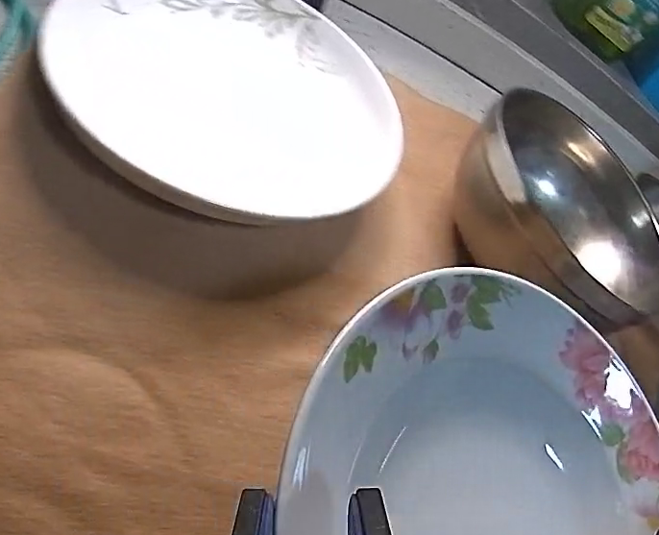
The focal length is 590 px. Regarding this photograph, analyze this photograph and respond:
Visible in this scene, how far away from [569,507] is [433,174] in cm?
21.2

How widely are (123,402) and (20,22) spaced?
0.781 feet

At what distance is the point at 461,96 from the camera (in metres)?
0.496

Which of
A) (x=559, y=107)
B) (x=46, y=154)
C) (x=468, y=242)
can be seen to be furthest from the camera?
(x=559, y=107)

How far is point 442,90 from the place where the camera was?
0.482 meters

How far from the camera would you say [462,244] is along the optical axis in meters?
0.324

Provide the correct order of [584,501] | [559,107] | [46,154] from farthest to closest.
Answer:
[559,107], [46,154], [584,501]

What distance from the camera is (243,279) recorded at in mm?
238

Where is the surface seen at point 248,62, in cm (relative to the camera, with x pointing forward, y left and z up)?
(31.2, 4.4, 11.4)

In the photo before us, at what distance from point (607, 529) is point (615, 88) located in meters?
0.480

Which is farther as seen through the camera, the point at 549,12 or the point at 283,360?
the point at 549,12

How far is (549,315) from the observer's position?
7.61 inches

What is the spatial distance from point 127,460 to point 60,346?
46mm

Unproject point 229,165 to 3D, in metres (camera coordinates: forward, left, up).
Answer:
(0.263, 0.045, 0.047)

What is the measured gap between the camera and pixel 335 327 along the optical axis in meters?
0.250

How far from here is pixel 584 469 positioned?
0.640 ft

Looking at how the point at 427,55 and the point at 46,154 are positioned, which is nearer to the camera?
the point at 46,154

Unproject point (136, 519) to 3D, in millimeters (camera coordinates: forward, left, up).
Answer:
(172, 63, -81)

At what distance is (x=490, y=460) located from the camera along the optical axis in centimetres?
18.3

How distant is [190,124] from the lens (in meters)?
0.265

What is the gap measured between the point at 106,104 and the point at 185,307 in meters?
0.096

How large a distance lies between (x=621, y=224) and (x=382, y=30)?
268 mm

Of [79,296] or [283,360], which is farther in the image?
[283,360]
